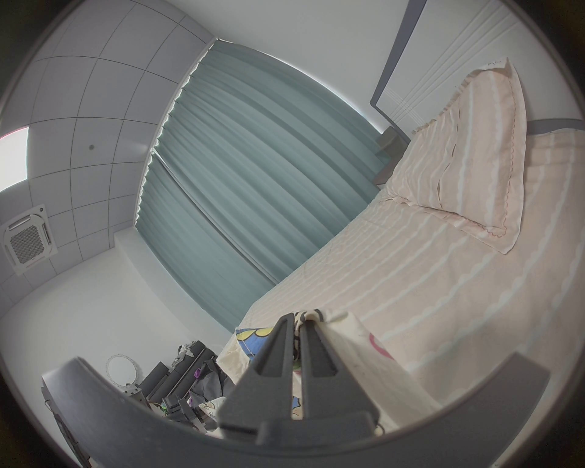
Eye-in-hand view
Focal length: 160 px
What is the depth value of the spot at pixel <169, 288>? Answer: 212.4 centimeters
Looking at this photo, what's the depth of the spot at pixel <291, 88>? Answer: 109.7 centimeters
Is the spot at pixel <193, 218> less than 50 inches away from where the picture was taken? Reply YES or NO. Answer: NO
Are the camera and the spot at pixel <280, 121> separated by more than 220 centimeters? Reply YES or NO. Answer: NO
